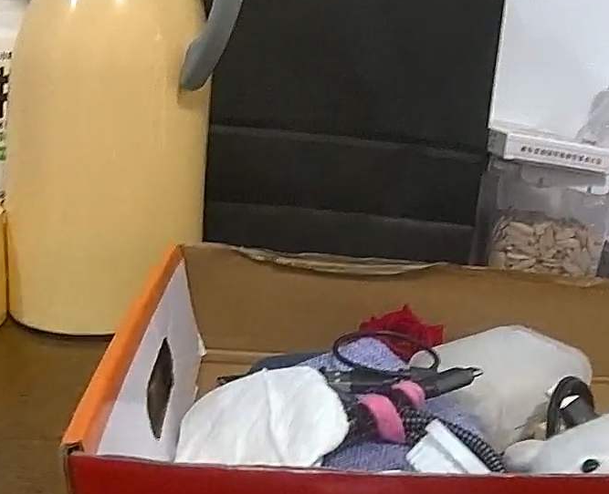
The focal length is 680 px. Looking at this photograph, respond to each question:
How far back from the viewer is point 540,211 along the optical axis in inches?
21.80

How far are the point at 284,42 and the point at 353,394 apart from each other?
0.36 meters

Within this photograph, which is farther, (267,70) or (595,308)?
(267,70)

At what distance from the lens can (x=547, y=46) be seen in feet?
2.10

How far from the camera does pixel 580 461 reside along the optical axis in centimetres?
21.5

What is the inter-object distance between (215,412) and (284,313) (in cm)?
12.9

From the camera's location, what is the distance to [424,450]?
20.7cm

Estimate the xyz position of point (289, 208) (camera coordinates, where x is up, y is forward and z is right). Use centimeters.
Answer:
(3.2, 56.0, -1.2)

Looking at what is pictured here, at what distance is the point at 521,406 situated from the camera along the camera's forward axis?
0.960ft

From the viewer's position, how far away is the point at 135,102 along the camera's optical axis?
399 millimetres

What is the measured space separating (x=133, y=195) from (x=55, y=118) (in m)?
0.07

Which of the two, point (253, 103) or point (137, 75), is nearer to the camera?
point (137, 75)

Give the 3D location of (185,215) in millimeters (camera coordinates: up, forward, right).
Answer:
(22, 446, -78)

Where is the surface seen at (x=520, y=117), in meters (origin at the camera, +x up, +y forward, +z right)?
(0.137, 0.660, 0.214)

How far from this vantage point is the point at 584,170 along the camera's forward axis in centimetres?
51.9

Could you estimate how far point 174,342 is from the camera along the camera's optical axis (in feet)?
1.06

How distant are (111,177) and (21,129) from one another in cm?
7.1

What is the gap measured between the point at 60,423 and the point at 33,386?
0.05m

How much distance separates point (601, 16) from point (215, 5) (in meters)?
0.44

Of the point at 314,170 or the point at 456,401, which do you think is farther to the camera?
the point at 314,170

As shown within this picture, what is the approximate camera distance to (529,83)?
2.136 feet

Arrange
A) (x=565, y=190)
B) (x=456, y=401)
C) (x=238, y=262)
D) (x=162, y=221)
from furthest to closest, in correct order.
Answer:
(x=565, y=190) → (x=162, y=221) → (x=238, y=262) → (x=456, y=401)

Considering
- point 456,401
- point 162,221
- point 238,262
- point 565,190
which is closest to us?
point 456,401
